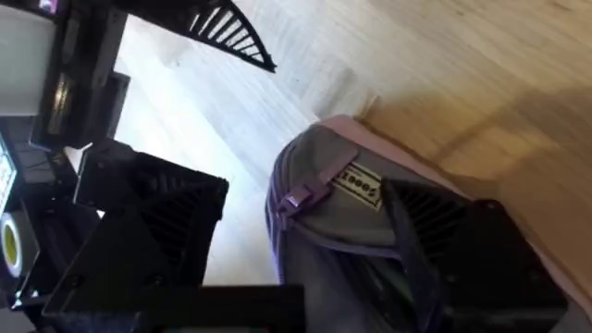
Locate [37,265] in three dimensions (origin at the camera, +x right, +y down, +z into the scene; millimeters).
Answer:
(-438, 174, 564)

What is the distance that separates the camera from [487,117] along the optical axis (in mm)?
210

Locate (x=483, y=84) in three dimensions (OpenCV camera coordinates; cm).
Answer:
(11.3, -4.8, 20.9)

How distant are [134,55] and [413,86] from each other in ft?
1.169

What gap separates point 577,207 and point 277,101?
0.223 m

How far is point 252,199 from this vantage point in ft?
1.086

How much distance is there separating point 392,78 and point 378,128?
37 millimetres

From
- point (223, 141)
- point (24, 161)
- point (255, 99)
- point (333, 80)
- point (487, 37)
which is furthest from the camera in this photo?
point (24, 161)

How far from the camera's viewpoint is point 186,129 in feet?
1.249

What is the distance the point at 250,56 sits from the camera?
9.58 inches

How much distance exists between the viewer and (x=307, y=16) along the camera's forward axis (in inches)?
10.93

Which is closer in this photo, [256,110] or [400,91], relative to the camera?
[400,91]

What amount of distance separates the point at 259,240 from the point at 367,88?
0.177 m

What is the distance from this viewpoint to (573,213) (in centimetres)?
19.0

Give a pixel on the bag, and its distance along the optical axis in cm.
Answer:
[334,176], 21.6 cm

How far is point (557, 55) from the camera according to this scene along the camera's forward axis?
0.188 meters

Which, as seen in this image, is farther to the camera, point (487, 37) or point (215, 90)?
point (215, 90)

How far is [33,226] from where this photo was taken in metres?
0.569
